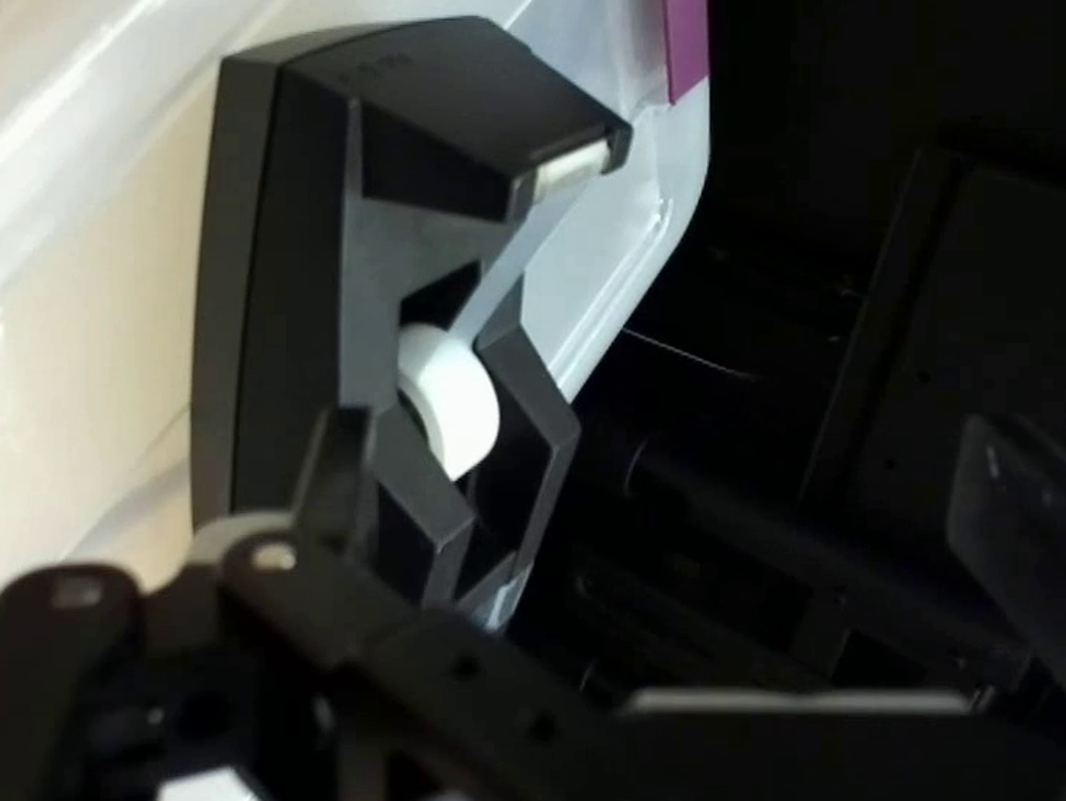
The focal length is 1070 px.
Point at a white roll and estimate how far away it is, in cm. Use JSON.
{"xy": [443, 380], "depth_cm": 22.4}
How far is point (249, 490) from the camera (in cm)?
23.0
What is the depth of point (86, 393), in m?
0.218
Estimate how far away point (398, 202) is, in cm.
18.7
